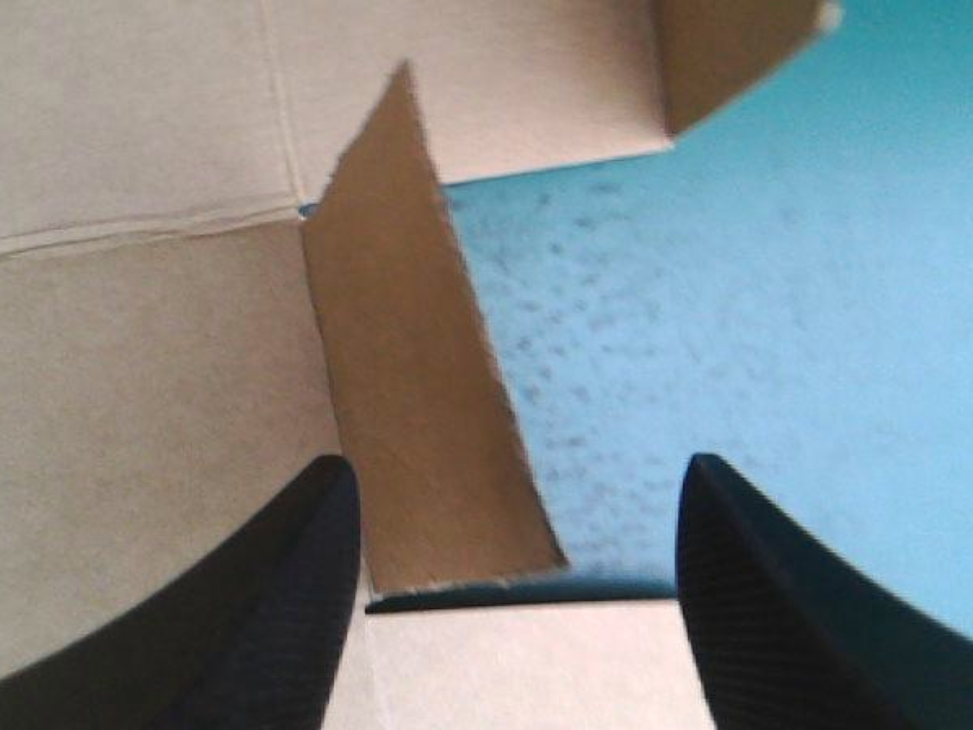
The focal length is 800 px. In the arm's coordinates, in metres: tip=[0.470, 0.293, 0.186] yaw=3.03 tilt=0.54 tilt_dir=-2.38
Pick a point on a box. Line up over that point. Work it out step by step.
Box: at (186, 331)
Going straight down, the gripper lands at: (380, 437)
Error right in the image ≈ -0.047 m
Error up in the image ≈ 0.027 m
Image right, in the arm's axes = (cos(yaw), sin(yaw)) = (cos(3.03), sin(3.03)) = (-0.994, 0.111)
Image up, in the arm's axes = (-sin(yaw), cos(yaw)) = (-0.111, -0.994)
Move = error right * image right + error up * image up = -0.047 * (-0.994, 0.111) + 0.027 * (-0.111, -0.994) = (0.044, -0.032) m
Target = tip + move = (0.470, 0.293) + (0.044, -0.032) = (0.514, 0.261) m
Length of the move = sqrt(0.044^2 + (-0.032)^2) = 0.054 m
Lined up before the move (within 0.02 m)? 0.054 >= 0.02, so no
